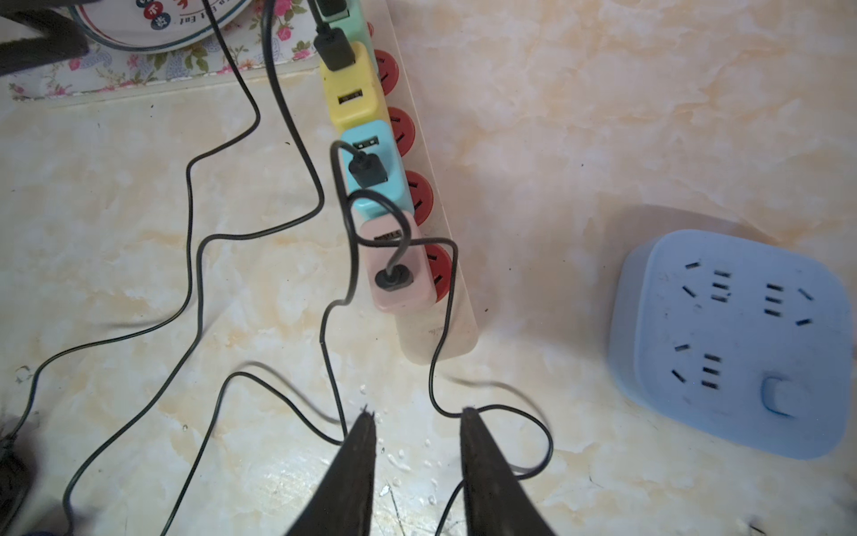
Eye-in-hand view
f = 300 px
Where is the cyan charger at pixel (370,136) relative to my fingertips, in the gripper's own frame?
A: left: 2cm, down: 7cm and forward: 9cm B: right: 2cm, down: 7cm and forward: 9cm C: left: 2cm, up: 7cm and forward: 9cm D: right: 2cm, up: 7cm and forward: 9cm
C
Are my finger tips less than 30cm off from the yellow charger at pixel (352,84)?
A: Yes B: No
A
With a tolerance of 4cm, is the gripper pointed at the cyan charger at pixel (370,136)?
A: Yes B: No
B
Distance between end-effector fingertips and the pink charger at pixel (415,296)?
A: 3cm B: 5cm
B
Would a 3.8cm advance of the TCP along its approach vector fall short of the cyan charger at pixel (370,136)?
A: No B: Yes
B
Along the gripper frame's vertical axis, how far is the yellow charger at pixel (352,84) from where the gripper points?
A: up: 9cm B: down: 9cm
A
